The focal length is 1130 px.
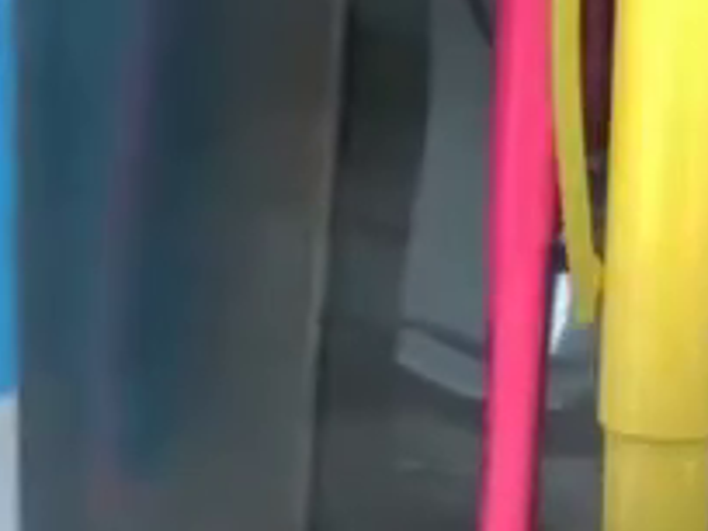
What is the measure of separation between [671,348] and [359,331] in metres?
0.131

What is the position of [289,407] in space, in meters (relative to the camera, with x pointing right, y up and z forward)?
(-0.012, -0.028, 0.226)

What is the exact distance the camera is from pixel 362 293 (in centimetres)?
21.9

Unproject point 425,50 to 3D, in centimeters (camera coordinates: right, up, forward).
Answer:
(1.3, 3.8, 20.6)

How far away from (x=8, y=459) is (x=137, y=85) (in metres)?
0.115

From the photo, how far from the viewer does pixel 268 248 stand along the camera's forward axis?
0.215 m

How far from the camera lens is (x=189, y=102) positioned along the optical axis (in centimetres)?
18.7

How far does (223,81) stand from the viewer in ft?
0.639

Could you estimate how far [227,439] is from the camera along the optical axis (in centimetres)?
21.4

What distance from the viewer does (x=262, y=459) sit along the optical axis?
22.3 cm

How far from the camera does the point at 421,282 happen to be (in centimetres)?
21.4

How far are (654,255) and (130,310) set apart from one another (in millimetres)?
109

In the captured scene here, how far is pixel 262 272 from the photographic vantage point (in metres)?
0.215

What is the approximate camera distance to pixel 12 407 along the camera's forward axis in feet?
0.827

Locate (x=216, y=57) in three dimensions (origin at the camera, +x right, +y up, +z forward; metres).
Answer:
(-0.021, 0.033, 0.191)

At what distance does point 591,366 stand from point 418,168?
4.8 centimetres

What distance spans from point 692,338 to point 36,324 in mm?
103
